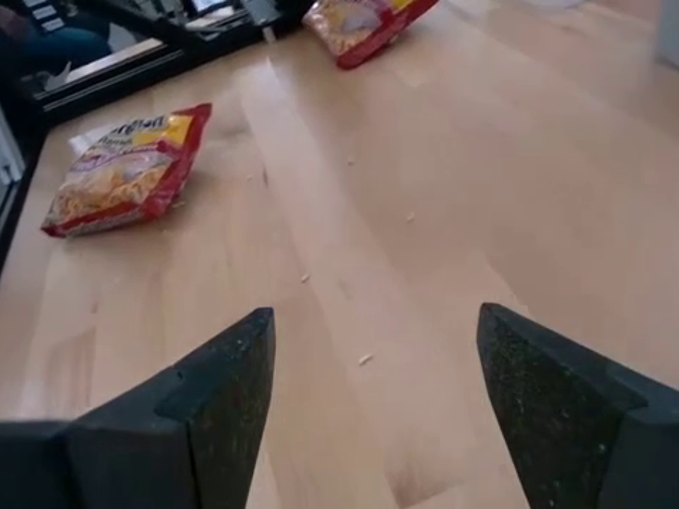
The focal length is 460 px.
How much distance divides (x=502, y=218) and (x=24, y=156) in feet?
1.66

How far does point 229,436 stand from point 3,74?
597 millimetres

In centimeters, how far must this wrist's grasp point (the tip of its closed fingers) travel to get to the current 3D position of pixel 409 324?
13.2

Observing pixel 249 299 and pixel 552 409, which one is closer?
pixel 552 409

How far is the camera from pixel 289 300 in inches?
10.57

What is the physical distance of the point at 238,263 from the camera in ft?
0.99

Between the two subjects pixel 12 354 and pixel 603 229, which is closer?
pixel 603 229

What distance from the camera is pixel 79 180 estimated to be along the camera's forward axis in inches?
13.95

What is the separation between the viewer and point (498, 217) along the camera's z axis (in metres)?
0.27

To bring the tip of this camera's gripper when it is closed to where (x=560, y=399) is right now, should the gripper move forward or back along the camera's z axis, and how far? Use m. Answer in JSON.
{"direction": "back", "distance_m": 0.035}

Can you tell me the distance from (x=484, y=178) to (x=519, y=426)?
0.23 m

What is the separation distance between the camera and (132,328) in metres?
0.29

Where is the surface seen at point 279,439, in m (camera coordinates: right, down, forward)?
(-0.028, 0.086, 0.213)

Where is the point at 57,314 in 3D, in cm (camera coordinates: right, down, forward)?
(-19.6, 4.2, 31.3)

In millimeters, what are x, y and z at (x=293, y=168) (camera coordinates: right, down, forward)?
(-36, -67, 359)

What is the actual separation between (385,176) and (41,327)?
0.26 meters

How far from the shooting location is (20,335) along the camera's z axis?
30.9 cm

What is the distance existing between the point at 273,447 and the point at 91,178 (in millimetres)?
257

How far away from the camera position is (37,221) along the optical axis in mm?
409

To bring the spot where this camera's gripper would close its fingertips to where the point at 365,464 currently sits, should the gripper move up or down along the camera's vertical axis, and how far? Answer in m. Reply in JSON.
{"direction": "down", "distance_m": 0.071}

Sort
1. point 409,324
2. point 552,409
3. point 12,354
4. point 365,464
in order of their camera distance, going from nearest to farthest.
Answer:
point 552,409, point 365,464, point 409,324, point 12,354

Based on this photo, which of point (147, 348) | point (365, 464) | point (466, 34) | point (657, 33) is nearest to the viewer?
point (365, 464)

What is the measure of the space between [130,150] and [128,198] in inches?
2.07

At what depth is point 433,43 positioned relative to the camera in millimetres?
443

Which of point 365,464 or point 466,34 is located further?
point 466,34

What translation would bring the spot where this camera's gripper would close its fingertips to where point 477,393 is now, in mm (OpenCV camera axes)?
(52, 43, 95)

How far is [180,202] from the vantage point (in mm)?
367
